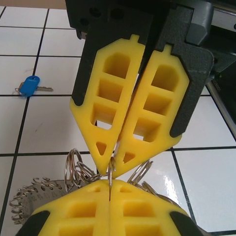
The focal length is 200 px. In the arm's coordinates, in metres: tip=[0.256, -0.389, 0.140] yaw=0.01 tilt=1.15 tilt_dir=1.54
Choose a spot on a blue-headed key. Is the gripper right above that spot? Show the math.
Blue-headed key: pixel (30, 88)
Spot straight below the gripper: (99, 234)
Error right in the image ≈ -0.112 m
Error up in the image ≈ 0.193 m
Image right, in the arm's axes = (cos(yaw), sin(yaw)) = (cos(0.01), sin(0.01)) = (1.000, 0.010)
Image up, in the arm's axes = (-sin(yaw), cos(yaw)) = (-0.010, 1.000)
Move = error right * image right + error up * image up = -0.112 * (1.000, 0.010) + 0.193 * (-0.010, 1.000) = (-0.114, 0.192) m
Target = tip + move = (0.256, -0.389) + (-0.114, 0.192) = (0.142, -0.197) m
Distance to move = sqrt((-0.114)^2 + 0.192^2) = 0.223 m
Lined up (within 0.02 m)? 0.223 >= 0.02, so no
